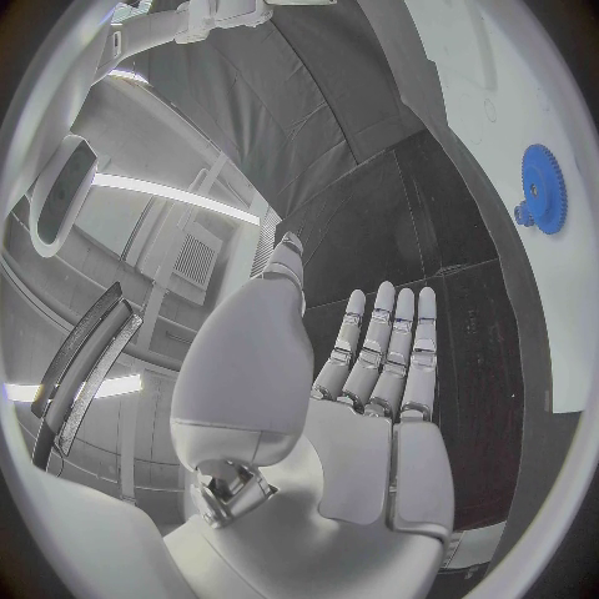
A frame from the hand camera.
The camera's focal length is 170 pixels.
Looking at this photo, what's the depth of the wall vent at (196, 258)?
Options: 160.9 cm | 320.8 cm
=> 160.9 cm
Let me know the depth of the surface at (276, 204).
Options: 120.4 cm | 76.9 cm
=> 120.4 cm
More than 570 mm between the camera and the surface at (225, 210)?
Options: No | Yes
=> Yes
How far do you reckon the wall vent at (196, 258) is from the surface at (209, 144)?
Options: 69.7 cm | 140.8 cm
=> 140.8 cm
